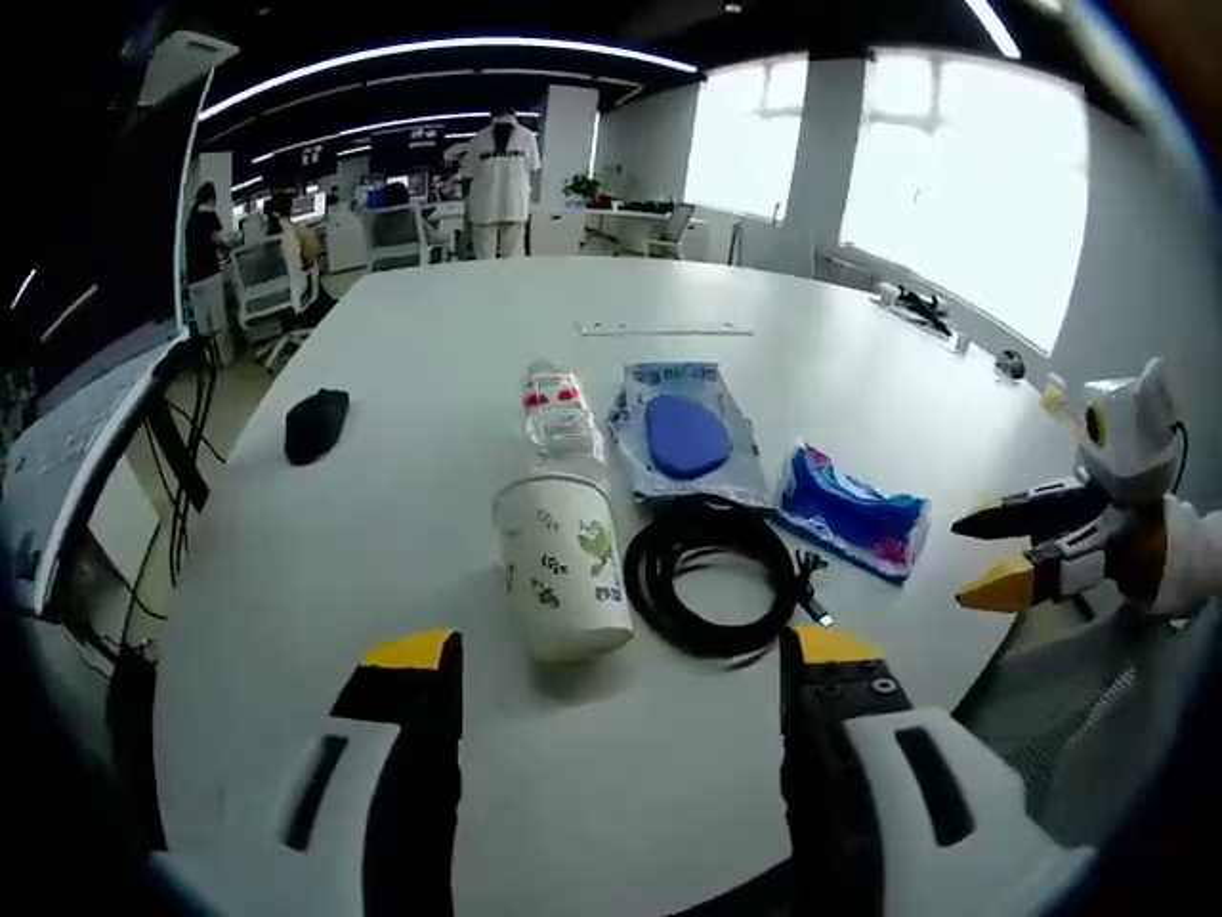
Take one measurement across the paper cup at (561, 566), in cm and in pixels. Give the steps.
Real size ≈ 5.4 cm
Opposite edges: (507, 577), (617, 556)
Apparent size = sqrt((617 - 507)^2 + (577 - 556)^2) = 112 px
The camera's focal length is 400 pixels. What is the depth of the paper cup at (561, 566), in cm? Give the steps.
Depth = focal length * real size / apparent size = 400 * 5.4 / 112 = 19.3 cm
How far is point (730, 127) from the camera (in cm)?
302.6
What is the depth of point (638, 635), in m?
0.210
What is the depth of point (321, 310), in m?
2.146
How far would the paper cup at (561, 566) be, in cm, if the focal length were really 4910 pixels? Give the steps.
Depth = focal length * real size / apparent size = 4910 * 5.4 / 112 = 236.7 cm
